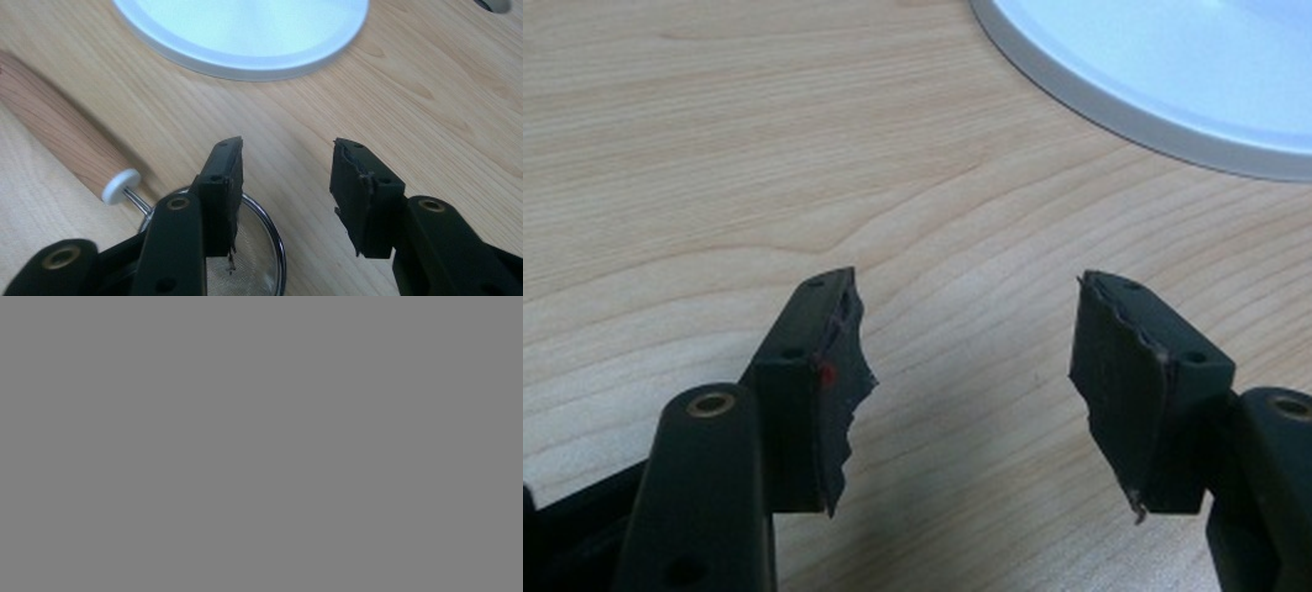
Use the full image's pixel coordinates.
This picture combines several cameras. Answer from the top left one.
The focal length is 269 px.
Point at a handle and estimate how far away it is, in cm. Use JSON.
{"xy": [58, 136], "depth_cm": 13.7}
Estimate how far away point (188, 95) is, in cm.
17.1
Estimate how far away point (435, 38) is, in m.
0.23
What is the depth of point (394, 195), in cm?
7.2
